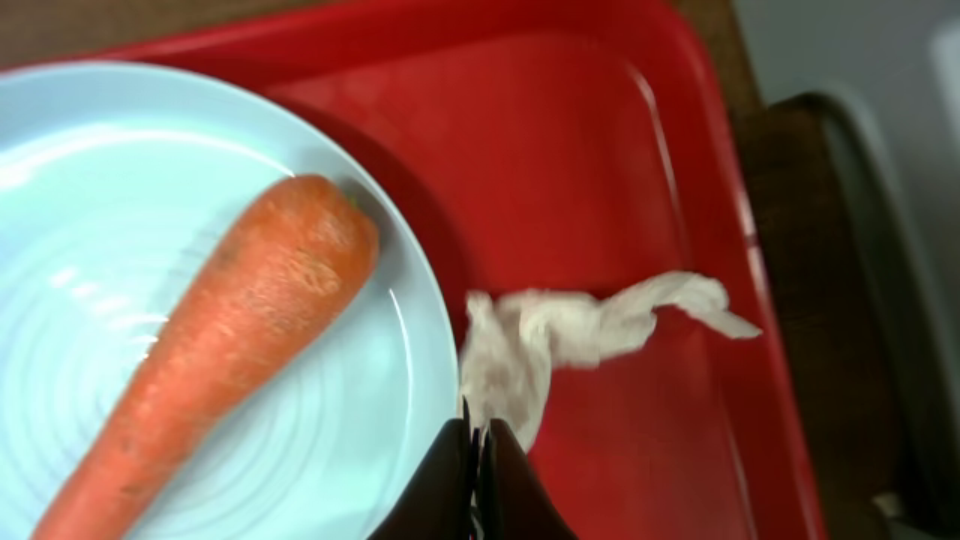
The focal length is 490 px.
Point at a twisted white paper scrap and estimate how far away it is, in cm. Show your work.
Pixel: (570, 333)
Edge pixels: (461, 391), (695, 273)
Span in pixels = √((695 - 461)² + (391 - 273)²) = 262 px
Actual span ≈ 8.5 cm
Depth = focal length · actual span / span in pixels = 490 · 8.5 / 262 = 15.9 cm
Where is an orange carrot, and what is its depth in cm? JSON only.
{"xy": [225, 345], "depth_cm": 12.0}
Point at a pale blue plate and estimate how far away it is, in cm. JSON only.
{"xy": [90, 195], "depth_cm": 14.5}
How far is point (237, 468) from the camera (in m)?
0.150
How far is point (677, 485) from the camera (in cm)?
16.3
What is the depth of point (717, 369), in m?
0.164
